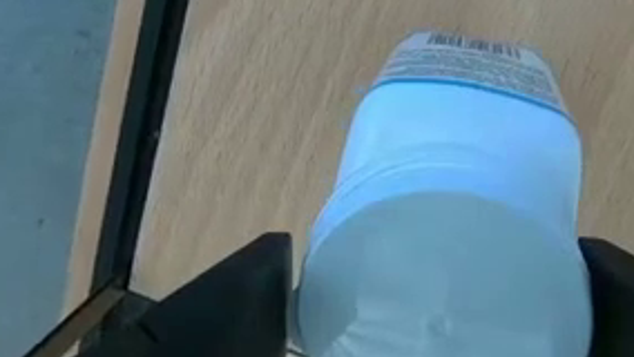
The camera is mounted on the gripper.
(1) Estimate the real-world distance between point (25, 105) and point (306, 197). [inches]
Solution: approx 46.6 inches
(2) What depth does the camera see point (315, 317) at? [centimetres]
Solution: Close to 9.1 centimetres.
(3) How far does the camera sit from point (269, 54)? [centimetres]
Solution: About 18.9 centimetres from the camera.
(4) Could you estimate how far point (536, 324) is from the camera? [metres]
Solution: 0.086 metres from the camera.
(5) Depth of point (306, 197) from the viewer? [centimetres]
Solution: Depth: 19.8 centimetres.
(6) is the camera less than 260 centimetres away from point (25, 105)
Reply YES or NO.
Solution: YES
